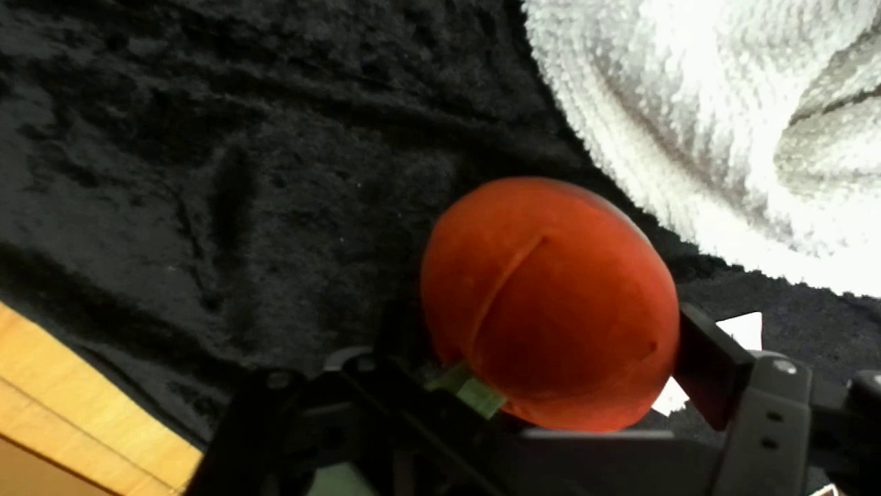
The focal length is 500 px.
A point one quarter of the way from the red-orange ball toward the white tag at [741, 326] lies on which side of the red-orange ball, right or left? Right.
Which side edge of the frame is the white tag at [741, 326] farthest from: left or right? Left.
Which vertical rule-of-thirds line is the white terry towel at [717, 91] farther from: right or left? Left.
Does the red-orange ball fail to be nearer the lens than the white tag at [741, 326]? No.
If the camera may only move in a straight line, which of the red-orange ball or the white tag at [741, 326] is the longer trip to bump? The white tag.
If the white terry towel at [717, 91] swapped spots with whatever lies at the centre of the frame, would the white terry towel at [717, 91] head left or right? Left.
